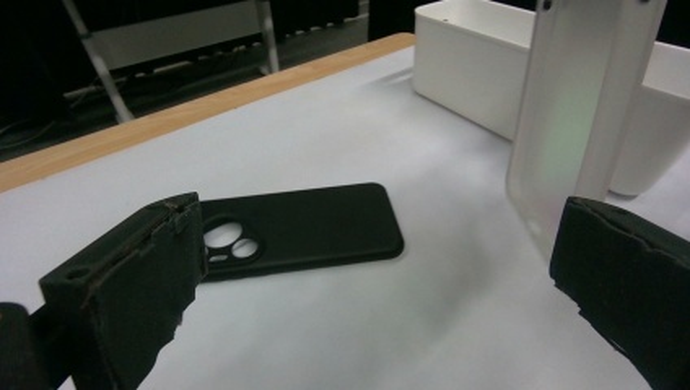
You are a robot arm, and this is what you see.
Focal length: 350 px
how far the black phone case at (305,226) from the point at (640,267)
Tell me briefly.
Estimated: 216 mm.

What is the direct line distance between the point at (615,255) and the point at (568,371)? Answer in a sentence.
That's roughly 166 mm.

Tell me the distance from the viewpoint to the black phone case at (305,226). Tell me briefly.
Close to 265 mm.

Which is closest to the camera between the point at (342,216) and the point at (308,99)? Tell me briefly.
Should be the point at (342,216).

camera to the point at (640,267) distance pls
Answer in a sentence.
I'd estimate 68 mm.

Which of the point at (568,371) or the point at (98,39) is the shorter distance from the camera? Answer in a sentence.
The nearer one is the point at (568,371).

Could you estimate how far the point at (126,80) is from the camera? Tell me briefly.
Estimated at 1899 mm.

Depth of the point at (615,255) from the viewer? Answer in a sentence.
I'd say 73 mm.

